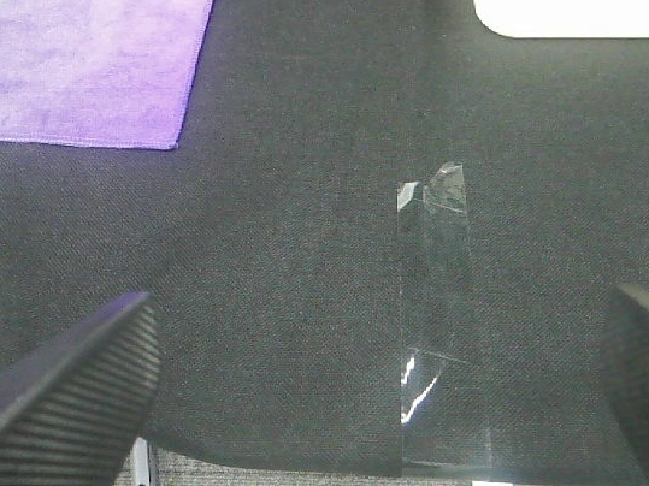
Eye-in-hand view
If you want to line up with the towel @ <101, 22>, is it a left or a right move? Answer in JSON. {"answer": "left"}
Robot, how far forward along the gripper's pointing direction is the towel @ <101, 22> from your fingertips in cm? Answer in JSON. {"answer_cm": 38.5}
